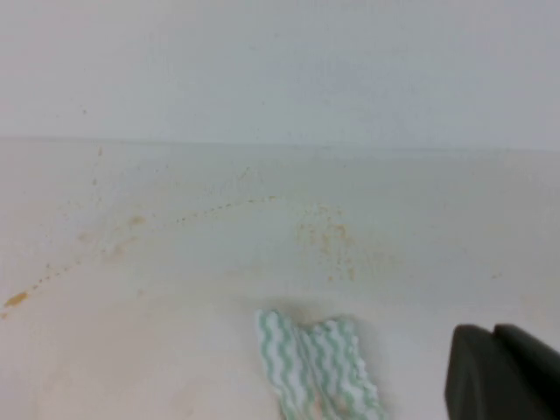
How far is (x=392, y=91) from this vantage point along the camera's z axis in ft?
1.786

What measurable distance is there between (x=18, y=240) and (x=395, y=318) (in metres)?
0.400

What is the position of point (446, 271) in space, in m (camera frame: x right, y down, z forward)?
(0.160, 0.051, 0.488)

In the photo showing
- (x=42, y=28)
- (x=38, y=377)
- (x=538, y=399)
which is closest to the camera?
(x=538, y=399)

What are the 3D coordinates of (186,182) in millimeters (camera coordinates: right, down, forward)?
(-98, -39, 604)

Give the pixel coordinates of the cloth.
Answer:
(319, 368)

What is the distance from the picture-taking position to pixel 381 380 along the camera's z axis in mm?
428

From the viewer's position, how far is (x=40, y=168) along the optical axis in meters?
0.648

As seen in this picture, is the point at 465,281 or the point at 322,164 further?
the point at 322,164

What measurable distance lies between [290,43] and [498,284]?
0.297 meters

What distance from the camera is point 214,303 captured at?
0.494m

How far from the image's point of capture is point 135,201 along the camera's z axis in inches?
23.34

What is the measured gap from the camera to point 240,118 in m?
0.606

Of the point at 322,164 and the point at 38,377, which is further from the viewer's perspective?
the point at 322,164

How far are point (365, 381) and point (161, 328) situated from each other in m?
0.188

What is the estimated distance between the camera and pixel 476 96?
0.533 meters

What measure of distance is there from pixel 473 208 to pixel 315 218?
0.158m

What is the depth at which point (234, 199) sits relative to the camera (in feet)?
1.900
